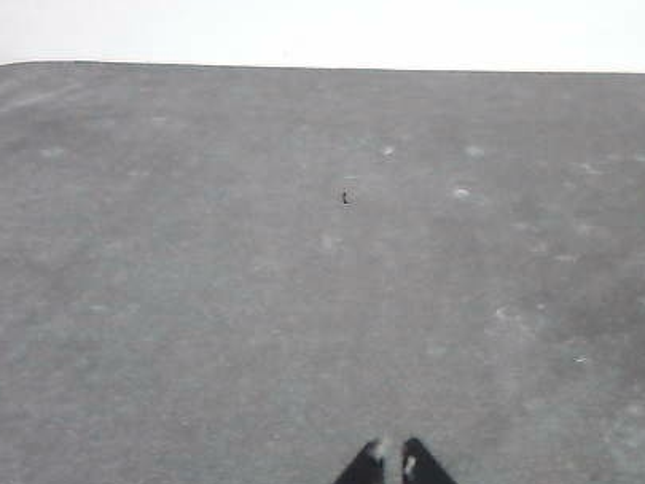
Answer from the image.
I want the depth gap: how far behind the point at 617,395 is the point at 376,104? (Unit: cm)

33.2

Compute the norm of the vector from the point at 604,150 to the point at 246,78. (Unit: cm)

33.6

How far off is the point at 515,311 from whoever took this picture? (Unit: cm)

35.6

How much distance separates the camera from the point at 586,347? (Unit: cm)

32.8

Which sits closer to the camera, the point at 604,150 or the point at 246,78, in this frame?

point at 604,150

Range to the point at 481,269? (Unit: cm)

39.2

